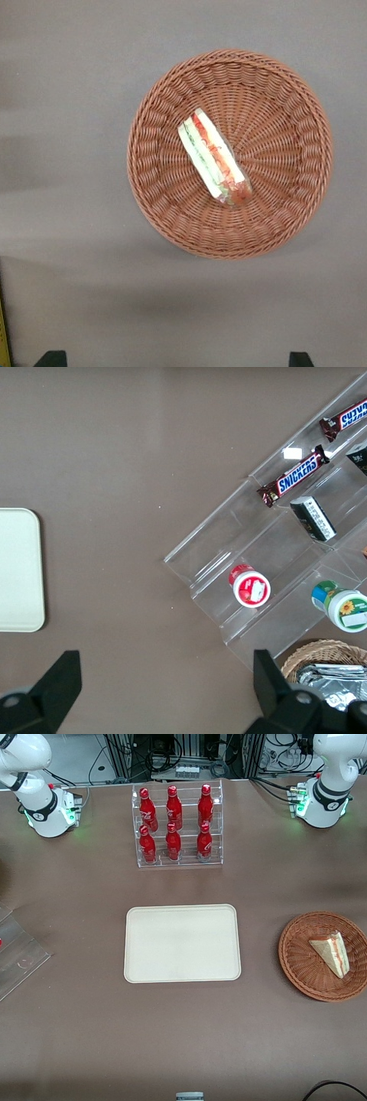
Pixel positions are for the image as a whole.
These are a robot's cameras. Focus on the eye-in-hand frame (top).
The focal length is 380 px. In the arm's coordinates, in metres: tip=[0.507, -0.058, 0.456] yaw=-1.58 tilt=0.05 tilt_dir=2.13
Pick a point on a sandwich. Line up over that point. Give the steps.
Sandwich: pixel (214, 158)
Going straight down, the gripper lands at: (211, 216)
Offset right in the image ≈ 0.007 m
Offset up in the image ≈ 0.089 m
Image right, in the arm's axes = (cos(yaw), sin(yaw)) = (cos(-1.58), sin(-1.58)) = (-0.009, -1.000)
Image up, in the arm's axes = (-sin(yaw), cos(yaw)) = (1.000, -0.009)
Move = offset right × image right + offset up × image up = 0.007 × (-0.009, -1.000) + 0.089 × (1.000, -0.009) = (0.089, -0.008) m
New position = tip + move = (0.507, -0.058) + (0.089, -0.008) = (0.596, -0.066) m
Length of the move = √(0.089² + (-0.008)²) = 0.089 m
Lined up to begin with (within 0.02 m)? 0.089 ≥ 0.02, so no
